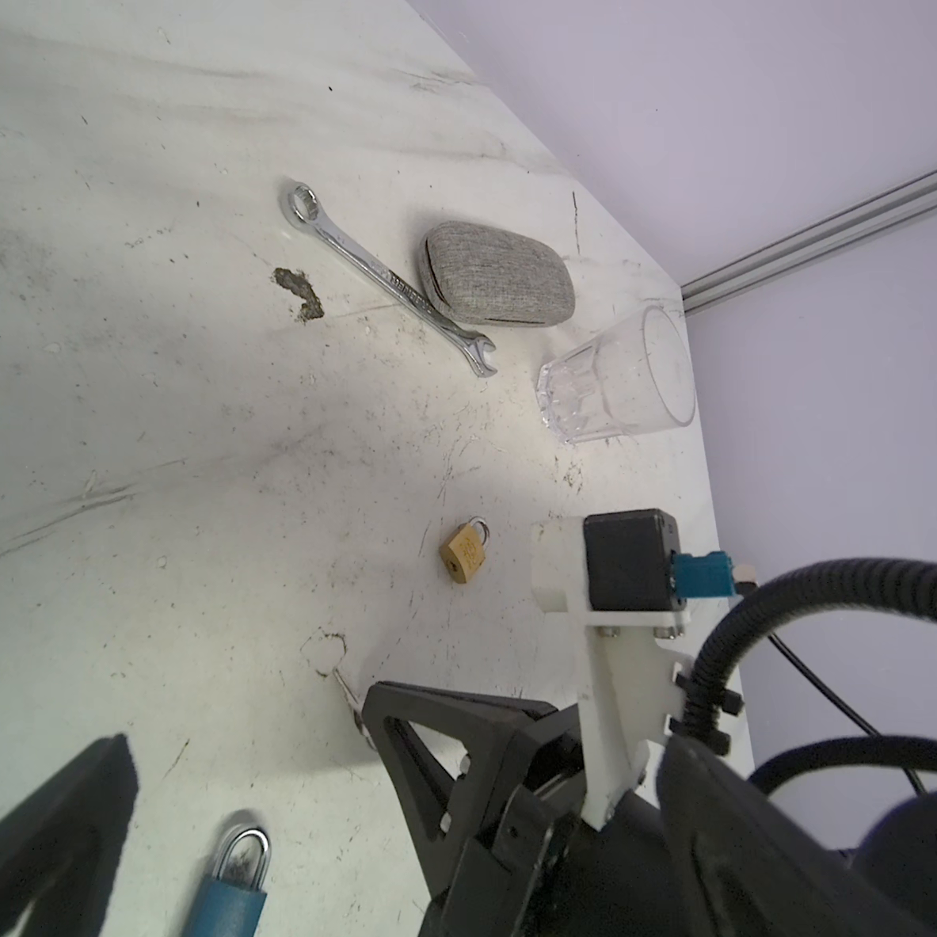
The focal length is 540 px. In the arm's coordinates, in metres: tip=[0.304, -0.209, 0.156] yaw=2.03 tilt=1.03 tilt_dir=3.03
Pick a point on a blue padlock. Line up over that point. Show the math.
Blue padlock: at (232, 889)
Where the gripper would land: (133, 727)
Error right in the image ≈ 0.038 m
Error up in the image ≈ -0.052 m
Image right, in the arm's axes = (cos(yaw), sin(yaw)) = (cos(2.03), sin(2.03)) = (-0.443, 0.896)
Image up, in the arm's axes = (-sin(yaw), cos(yaw)) = (-0.896, -0.443)
Move = error right × image right + error up × image up = 0.038 × (-0.443, 0.896) + (-0.052) × (-0.896, -0.443) = (0.030, 0.057) m
Target = tip + move = (0.304, -0.209) + (0.030, 0.057) = (0.334, -0.152) m
Length of the move = √(0.030² + 0.057²) = 0.064 m
Lined up to begin with (within 0.02 m)? 0.064 ≥ 0.02, so no
